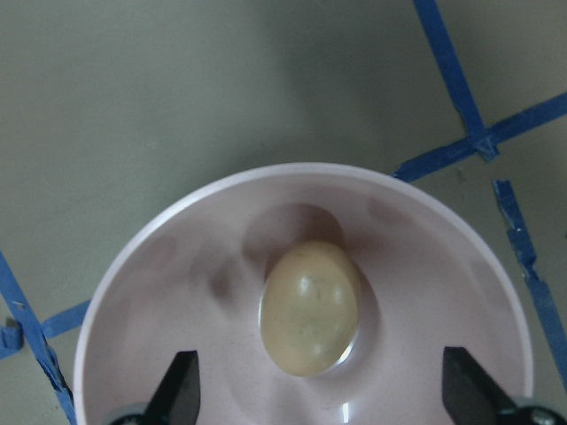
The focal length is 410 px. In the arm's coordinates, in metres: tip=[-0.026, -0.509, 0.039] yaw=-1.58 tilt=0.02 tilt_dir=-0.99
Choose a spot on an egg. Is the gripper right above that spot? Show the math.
Egg: pixel (310, 305)
Going straight down, the gripper lands at: (316, 355)
Gap right in the image ≈ -0.002 m
Gap up in the image ≈ 0.020 m
Image right, in the arm's axes = (cos(yaw), sin(yaw)) = (cos(-1.58), sin(-1.58)) = (-0.009, -1.000)
Image up, in the arm's axes = (-sin(yaw), cos(yaw)) = (1.000, -0.009)
Move = gap right × image right + gap up × image up = -0.002 × (-0.009, -1.000) + 0.020 × (1.000, -0.009) = (0.020, 0.002) m
Target = tip + move = (-0.026, -0.509) + (0.020, 0.002) = (-0.006, -0.507) m
Length of the move = √(0.020² + 0.002²) = 0.02010 m
Lined up (within 0.02 m)? 0.02010 ≥ 0.02, so no
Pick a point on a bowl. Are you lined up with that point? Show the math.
Bowl: pixel (182, 288)
Going straight down, the gripper lands at: (316, 355)
Gap right in the image ≈ -0.057 m
Gap up in the image ≈ 0.023 m
Image right, in the arm's axes = (cos(yaw), sin(yaw)) = (cos(-1.58), sin(-1.58)) = (-0.009, -1.000)
Image up, in the arm's axes = (-sin(yaw), cos(yaw)) = (1.000, -0.009)
Move = gap right × image right + gap up × image up = -0.057 × (-0.009, -1.000) + 0.023 × (1.000, -0.009) = (0.024, 0.057) m
Target = tip + move = (-0.026, -0.509) + (0.024, 0.057) = (-0.002, -0.452) m
Length of the move = √(0.024² + 0.057²) = 0.062 m
Lined up (within 0.02 m)? 0.062 ≥ 0.02, so no
